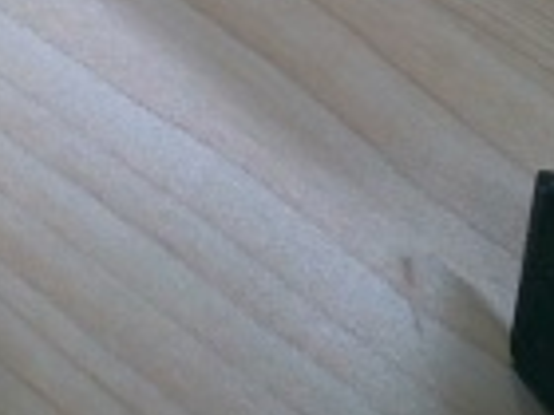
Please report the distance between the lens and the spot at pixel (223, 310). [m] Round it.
The distance from the camera to the spot at pixel (223, 310) is 0.11 metres.
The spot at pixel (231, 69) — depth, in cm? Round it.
In camera coordinates, the spot at pixel (231, 69) has a depth of 13 centimetres.
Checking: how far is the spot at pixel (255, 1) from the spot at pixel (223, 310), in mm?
A string stretched from the spot at pixel (255, 1) to the spot at pixel (223, 310) would measure 52 millimetres.
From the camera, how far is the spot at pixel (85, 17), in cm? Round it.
The depth of the spot at pixel (85, 17) is 13 centimetres.
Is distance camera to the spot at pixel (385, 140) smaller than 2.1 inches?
No
